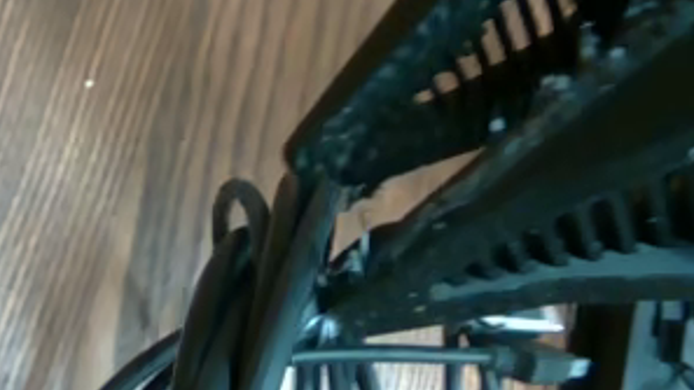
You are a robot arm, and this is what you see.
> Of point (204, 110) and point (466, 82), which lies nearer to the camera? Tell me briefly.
Point (466, 82) is closer.
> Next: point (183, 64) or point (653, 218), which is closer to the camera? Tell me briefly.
Point (653, 218) is in front.
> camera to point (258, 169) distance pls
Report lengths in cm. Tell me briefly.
Estimated at 23.8 cm.
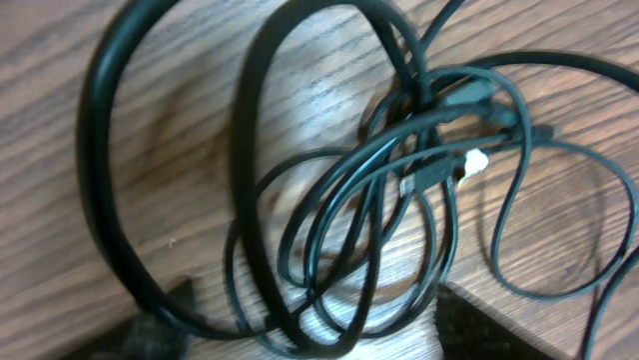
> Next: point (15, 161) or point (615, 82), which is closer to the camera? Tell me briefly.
Point (15, 161) is in front.
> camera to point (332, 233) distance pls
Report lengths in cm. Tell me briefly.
Estimated at 15.1 cm.
